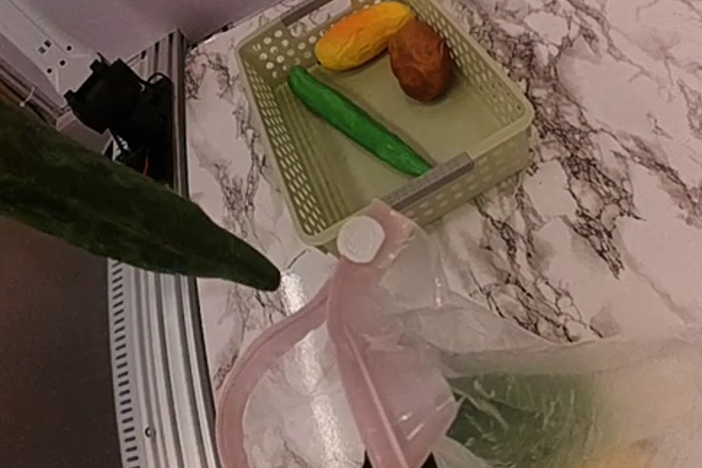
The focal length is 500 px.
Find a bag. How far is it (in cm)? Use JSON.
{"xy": [576, 444], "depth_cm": 30.3}
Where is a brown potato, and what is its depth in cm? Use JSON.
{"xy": [421, 65], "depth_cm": 47.2}
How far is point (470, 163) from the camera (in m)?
0.37
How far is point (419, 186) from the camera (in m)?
0.37
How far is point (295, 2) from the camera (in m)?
0.68
